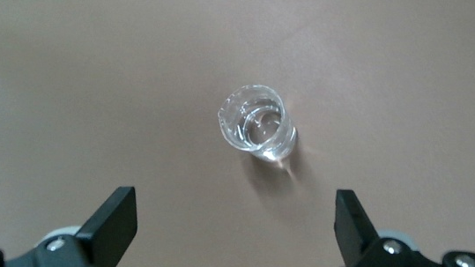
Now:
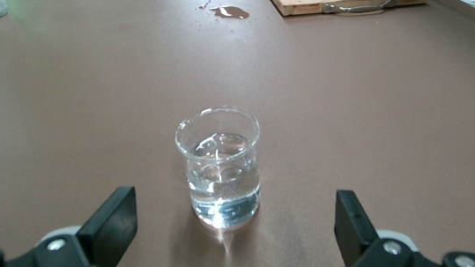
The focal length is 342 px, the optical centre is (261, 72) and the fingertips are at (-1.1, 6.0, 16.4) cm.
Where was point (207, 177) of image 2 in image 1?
[256, 145]
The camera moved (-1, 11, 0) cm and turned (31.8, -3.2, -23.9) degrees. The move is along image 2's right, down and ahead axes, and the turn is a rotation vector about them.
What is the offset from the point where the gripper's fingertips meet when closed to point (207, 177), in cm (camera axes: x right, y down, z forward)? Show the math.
Match in image 1: (256, 145)
Lens distortion: small
Without the rotation = (256, 145) rotated by (-31.8, 3.2, 23.9) degrees = (188, 384)
Shift in y = 384 - 177 = 207 px
Pixels from centre = 384 - 72 = 312 px
Depth = (focal length * move down - pixels from centre * move ahead) / shift = (342 * 11 - 312 * 0) / 207 = (3762 - 0) / 207 = 3762 / 207 = 18.2 cm
Right of the camera = (x - centre x) * depth / focal length = (207 - 261) * 18.2 / 342 = -2.9 cm
Down from the camera = (y - centre y) * depth / focal length = (177 - 72) * 18.2 / 342 = 5.6 cm
From the fingertips = (right, down, depth) - fingertips = (-2.9, 5.6, 18.2) - (-1.1, 6.0, 16.4) = (-1.8, -0.4, 1.8) cm
Is that point where the fingertips would close? no
